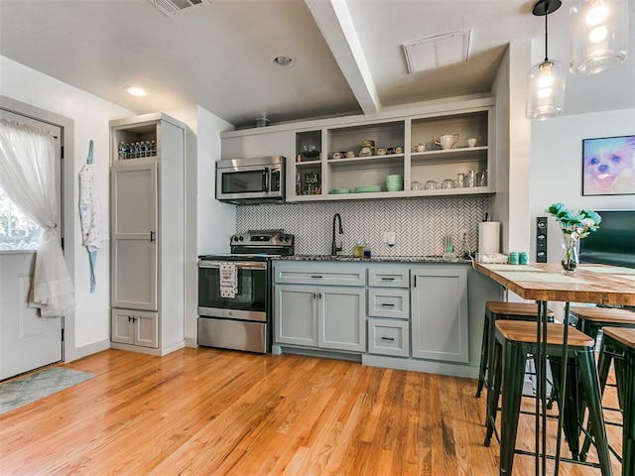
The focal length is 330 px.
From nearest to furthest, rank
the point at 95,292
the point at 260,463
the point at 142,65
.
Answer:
the point at 260,463
the point at 142,65
the point at 95,292

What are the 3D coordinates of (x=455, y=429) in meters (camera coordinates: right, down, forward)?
(0.78, 1.08, 1.85)

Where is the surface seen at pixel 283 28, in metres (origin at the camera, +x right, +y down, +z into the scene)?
(-0.22, -1.36, 2.13)

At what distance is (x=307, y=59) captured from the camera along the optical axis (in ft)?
8.16

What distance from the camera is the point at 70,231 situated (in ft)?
9.59

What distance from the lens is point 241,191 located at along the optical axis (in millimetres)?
3516

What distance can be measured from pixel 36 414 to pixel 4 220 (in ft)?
4.78

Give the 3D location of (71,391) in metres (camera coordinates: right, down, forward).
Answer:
(-1.74, 1.08, 2.33)

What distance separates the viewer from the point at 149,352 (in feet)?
10.2

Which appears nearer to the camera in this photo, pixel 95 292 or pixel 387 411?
pixel 387 411

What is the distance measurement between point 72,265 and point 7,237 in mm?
520

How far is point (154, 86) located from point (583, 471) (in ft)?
12.8

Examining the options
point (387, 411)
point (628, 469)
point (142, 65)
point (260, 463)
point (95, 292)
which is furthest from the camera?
point (95, 292)

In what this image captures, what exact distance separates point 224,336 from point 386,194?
207 centimetres

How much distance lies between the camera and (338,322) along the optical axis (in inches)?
114

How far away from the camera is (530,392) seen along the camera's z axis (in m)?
2.30

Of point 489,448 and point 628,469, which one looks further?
point 489,448

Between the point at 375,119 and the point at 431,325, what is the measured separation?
75.7 inches

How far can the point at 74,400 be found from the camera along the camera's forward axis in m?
2.19

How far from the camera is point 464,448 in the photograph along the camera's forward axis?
168 centimetres

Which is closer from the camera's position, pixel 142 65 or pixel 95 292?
pixel 142 65

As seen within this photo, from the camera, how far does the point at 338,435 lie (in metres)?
1.79

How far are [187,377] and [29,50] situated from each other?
269 cm
